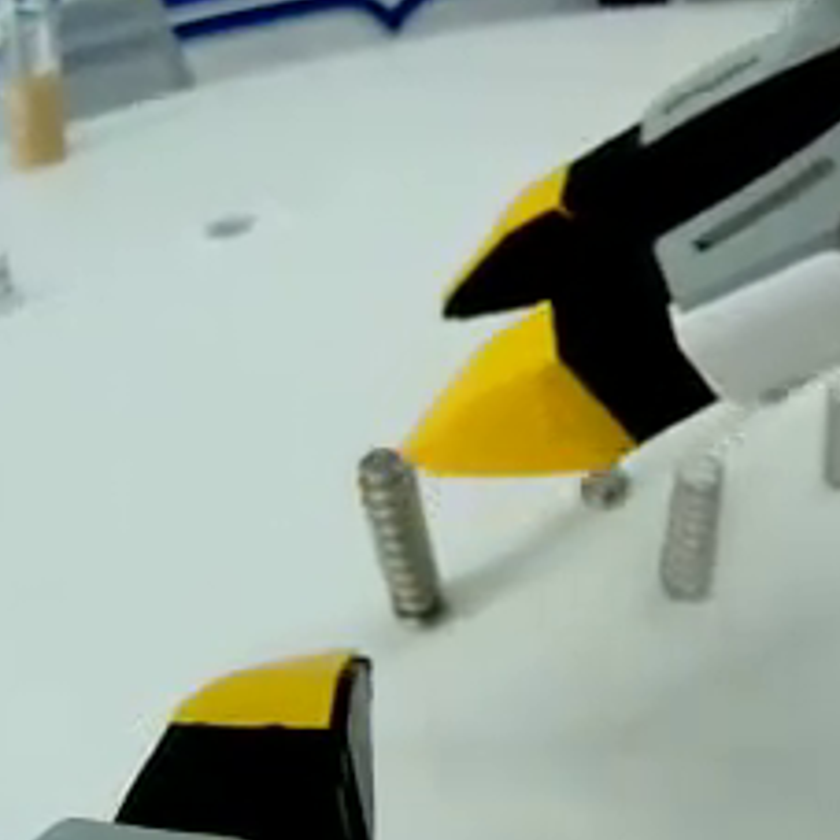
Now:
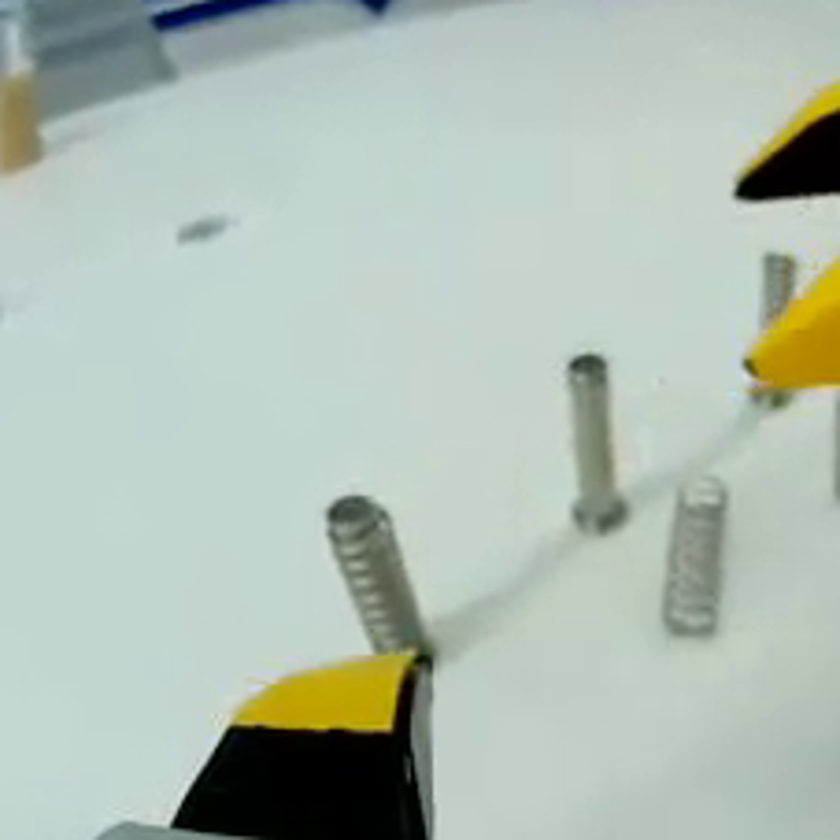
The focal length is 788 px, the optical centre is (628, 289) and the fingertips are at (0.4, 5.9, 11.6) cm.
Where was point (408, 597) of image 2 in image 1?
[428, 553]
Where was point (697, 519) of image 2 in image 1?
[695, 496]
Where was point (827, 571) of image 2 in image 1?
[814, 545]
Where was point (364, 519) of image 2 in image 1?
[393, 470]
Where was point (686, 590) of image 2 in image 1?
[684, 560]
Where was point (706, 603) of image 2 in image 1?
[702, 572]
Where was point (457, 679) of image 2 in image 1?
[468, 637]
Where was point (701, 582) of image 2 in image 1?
[697, 553]
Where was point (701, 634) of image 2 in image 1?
[696, 598]
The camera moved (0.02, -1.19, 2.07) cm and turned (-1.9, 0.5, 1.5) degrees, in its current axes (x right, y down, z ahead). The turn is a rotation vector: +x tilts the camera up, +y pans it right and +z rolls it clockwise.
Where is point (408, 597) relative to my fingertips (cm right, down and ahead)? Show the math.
Match in image 1: (428, 553)
Lens distortion: too large to triangulate
Depth ≈ 18.0 cm
Right of the camera ≈ -5.5 cm
Down from the camera ≈ 7.7 cm
From the fingertips = (right, down, depth) - fingertips = (-5.5, 7.7, 18.0) - (0.4, 5.9, 11.6) = (-5.9, 1.8, 6.4) cm
If I closed now, would that point be between the fingertips? no
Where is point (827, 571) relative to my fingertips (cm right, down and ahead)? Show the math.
Match in image 1: (814, 545)
Lens distortion: too large to triangulate
Depth ≈ 21.3 cm
Right of the camera ≈ 5.7 cm
Down from the camera ≈ 8.2 cm
From the fingertips = (right, down, depth) - fingertips = (5.7, 8.2, 21.3) - (0.4, 5.9, 11.6) = (5.3, 2.3, 9.7) cm
If I closed now, would that point be between the fingertips? no
